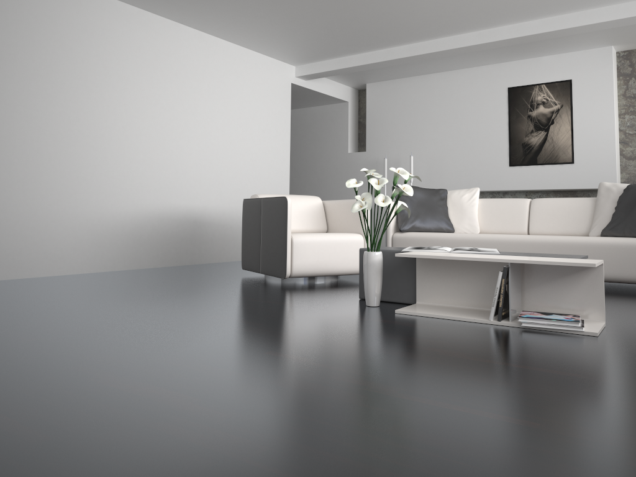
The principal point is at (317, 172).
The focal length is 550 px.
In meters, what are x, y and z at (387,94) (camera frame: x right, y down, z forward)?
(1.01, -1.13, 7.92)

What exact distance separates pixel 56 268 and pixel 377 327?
314 cm

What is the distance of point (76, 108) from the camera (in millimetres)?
4719

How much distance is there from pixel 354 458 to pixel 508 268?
1.72 meters

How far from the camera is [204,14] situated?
5428 mm

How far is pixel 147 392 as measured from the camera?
5.12ft

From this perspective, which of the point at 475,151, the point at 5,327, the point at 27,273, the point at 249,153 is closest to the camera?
the point at 5,327

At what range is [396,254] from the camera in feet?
9.63

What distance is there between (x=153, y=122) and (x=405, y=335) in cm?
380

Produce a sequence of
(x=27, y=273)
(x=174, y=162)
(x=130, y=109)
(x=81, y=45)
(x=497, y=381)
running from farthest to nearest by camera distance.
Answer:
1. (x=174, y=162)
2. (x=130, y=109)
3. (x=81, y=45)
4. (x=27, y=273)
5. (x=497, y=381)

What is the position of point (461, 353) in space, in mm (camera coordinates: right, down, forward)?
(540, 680, 2063)

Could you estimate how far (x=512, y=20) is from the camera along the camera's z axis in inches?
217

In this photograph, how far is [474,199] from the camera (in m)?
5.18

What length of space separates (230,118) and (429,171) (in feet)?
9.40

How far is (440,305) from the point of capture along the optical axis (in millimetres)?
3066

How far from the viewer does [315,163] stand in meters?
8.58

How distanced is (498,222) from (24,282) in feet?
13.0

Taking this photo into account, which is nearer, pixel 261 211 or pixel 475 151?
pixel 261 211

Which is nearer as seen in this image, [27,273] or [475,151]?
[27,273]

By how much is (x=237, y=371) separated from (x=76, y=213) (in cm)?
343

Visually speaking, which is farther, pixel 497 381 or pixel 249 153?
pixel 249 153

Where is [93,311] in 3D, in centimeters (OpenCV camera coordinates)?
(-118, 73, 286)

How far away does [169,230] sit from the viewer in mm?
5476
